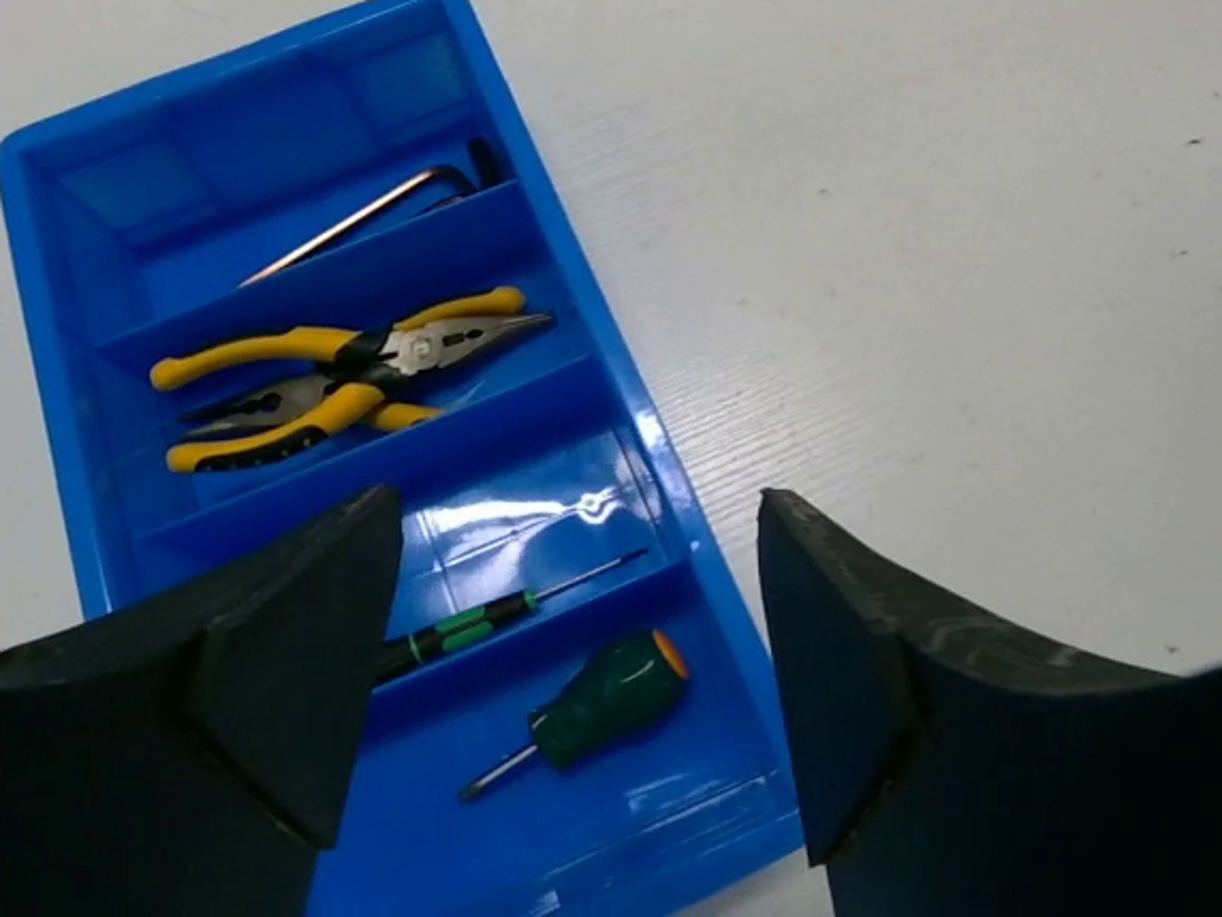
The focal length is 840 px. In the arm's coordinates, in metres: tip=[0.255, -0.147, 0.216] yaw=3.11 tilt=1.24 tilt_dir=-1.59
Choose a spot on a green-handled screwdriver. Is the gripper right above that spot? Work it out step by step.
Green-handled screwdriver: pixel (633, 680)
Where the gripper would land: (601, 612)
Offset right in the image ≈ 0.012 m
Offset up in the image ≈ -0.023 m
Image right, in the arm's axes = (cos(yaw), sin(yaw)) = (cos(3.11), sin(3.11)) = (-1.000, 0.032)
Image up, in the arm's axes = (-sin(yaw), cos(yaw)) = (-0.032, -1.000)
Move = offset right × image right + offset up × image up = 0.012 × (-1.000, 0.032) + (-0.023) × (-0.032, -1.000) = (-0.011, 0.023) m
New position = tip + move = (0.255, -0.147) + (-0.011, 0.023) = (0.244, -0.124) m
Length of the move = √((-0.011)² + 0.023²) = 0.025 m
Lined up (within 0.02 m)? 0.025 ≥ 0.02, so no
